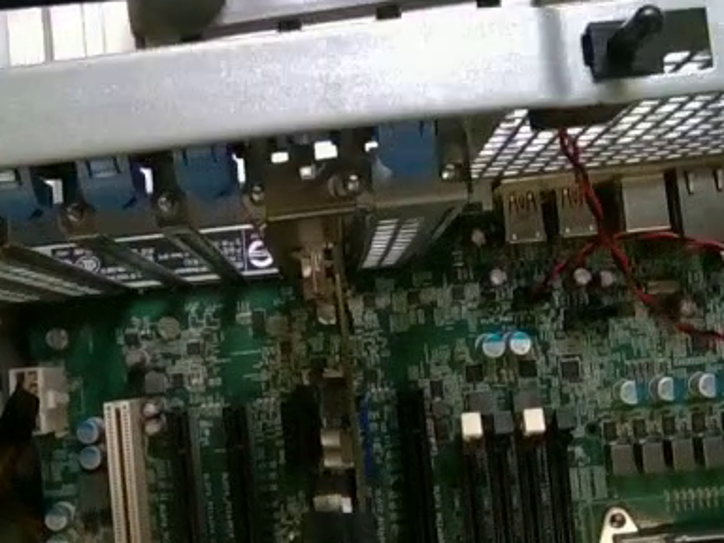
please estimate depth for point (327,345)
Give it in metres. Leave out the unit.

0.267

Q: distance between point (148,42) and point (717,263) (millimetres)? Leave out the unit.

229

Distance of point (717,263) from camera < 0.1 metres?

no

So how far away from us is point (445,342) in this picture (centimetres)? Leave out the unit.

26.9

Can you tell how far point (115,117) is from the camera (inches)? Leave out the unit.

4.6

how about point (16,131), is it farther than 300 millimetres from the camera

no

